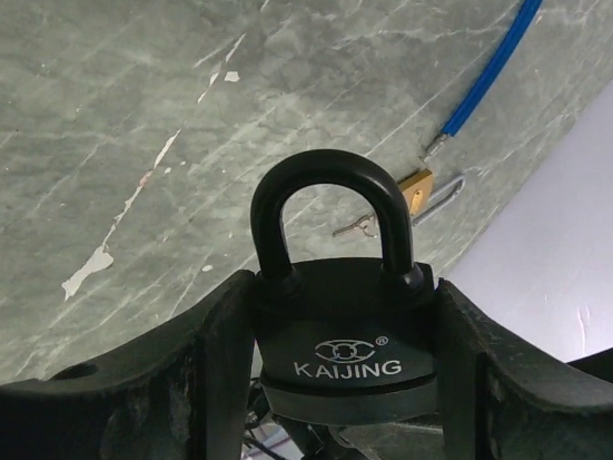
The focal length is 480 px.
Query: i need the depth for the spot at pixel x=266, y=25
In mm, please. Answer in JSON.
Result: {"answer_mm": 245}
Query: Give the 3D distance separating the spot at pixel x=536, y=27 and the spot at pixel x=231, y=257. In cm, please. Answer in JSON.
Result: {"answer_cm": 34.5}
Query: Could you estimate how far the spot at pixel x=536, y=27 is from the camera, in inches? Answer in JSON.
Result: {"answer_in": 16.6}
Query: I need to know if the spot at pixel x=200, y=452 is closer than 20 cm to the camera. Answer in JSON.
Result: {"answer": true}
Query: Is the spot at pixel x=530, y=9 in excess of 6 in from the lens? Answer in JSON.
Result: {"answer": true}
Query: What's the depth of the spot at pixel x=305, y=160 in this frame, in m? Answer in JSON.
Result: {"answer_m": 0.115}
